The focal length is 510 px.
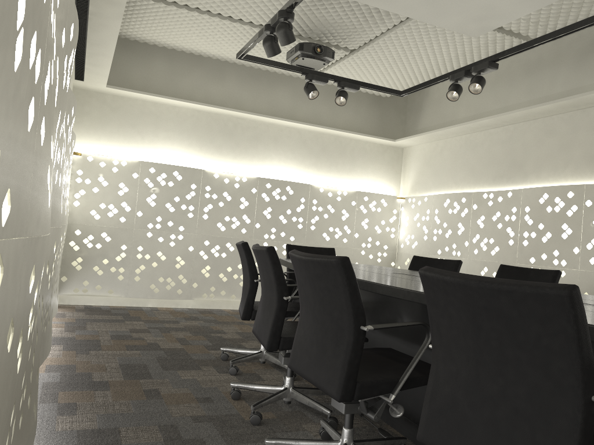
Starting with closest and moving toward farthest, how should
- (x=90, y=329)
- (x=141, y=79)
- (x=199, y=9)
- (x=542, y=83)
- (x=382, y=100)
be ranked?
(x=90, y=329)
(x=199, y=9)
(x=542, y=83)
(x=141, y=79)
(x=382, y=100)

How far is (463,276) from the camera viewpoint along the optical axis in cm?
116

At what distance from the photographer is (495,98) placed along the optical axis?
4.94 meters

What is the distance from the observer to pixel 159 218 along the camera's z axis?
511cm

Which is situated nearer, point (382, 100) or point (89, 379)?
point (89, 379)

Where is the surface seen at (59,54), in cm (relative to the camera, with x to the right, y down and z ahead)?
(-59, -42, 127)

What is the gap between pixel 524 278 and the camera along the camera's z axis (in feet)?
10.2

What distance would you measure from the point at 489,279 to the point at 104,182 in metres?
4.44

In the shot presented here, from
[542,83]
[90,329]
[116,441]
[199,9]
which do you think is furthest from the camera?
[542,83]

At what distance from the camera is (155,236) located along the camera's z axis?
4.97 m

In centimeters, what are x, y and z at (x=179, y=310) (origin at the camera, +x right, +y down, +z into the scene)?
(-115, 86, 504)

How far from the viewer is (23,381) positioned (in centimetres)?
116

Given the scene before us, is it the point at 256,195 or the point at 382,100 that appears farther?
the point at 382,100

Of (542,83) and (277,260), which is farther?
(542,83)

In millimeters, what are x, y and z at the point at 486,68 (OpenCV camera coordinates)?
(1238, -1006, 3362)

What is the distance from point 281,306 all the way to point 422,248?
3697mm

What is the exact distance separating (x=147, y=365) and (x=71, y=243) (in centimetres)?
233

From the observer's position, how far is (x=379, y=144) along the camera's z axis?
20.1 ft

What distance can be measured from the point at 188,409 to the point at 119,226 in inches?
114

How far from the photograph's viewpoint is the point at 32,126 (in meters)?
0.78

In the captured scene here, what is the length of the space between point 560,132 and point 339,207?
7.72 feet

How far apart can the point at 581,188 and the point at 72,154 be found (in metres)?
3.82

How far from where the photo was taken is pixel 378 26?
3.99 metres
